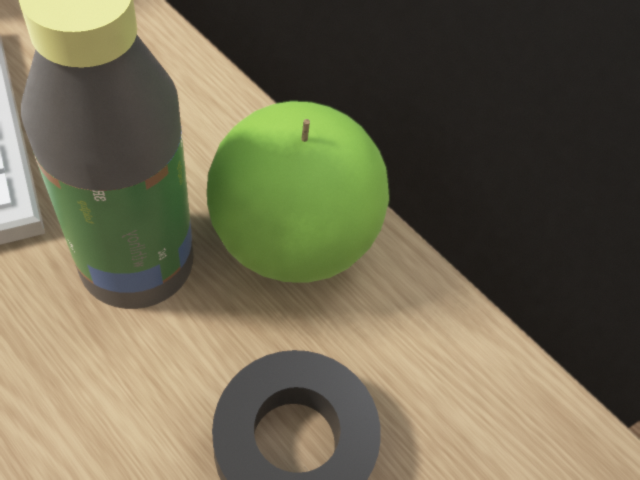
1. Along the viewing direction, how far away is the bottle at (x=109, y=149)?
22.5 centimeters
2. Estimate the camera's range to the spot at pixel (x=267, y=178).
27.4 centimeters
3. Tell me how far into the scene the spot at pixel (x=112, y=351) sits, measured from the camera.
30.1 centimeters
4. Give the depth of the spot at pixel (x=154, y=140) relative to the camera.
23.2 centimeters
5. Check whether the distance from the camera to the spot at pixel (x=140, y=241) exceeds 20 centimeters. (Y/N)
Y
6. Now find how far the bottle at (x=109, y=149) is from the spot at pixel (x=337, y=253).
9.9 centimeters
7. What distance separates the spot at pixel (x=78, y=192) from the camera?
24.1 centimeters
